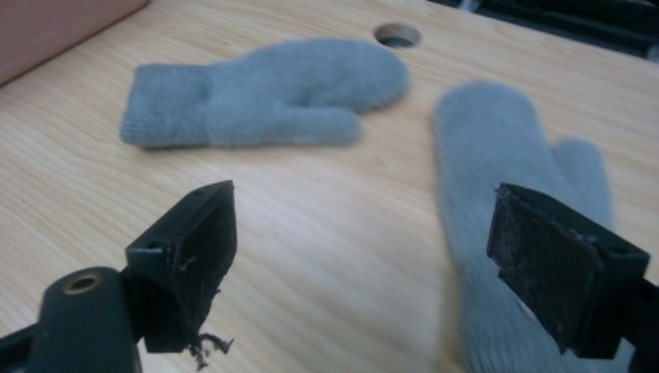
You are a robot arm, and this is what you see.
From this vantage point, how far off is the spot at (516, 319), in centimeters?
15.8 cm
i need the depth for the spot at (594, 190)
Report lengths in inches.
8.2 in
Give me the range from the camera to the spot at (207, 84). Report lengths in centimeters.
27.1 cm
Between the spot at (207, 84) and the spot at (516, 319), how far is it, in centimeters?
26.1 cm
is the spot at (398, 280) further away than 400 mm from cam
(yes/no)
No
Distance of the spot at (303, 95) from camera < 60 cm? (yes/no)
Yes
